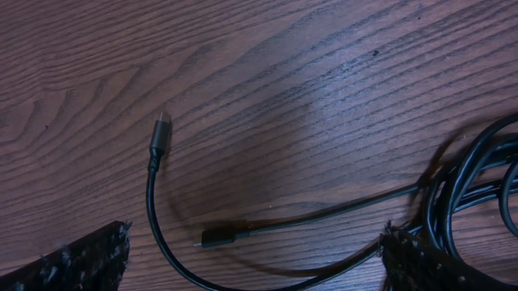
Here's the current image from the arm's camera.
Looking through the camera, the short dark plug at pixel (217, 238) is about 19.0 centimetres away.
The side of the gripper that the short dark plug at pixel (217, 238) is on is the left.
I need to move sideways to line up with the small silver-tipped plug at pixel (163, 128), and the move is 7.0 centimetres left.
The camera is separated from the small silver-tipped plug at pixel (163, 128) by 19.1 centimetres.
